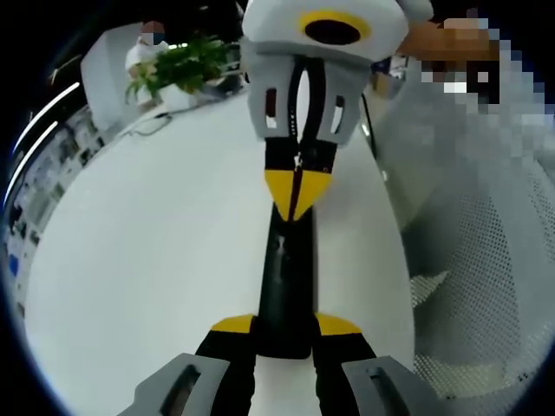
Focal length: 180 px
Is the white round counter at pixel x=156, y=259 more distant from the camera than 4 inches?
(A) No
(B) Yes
B

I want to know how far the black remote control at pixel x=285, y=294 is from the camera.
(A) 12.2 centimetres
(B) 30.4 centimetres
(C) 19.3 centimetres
A

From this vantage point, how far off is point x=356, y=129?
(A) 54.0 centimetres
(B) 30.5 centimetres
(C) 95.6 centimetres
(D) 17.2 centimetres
B

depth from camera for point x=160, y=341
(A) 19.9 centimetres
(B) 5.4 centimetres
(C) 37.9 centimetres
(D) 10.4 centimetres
D

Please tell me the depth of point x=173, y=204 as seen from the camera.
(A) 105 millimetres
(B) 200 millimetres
B

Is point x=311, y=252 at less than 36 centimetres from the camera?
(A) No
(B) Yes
B

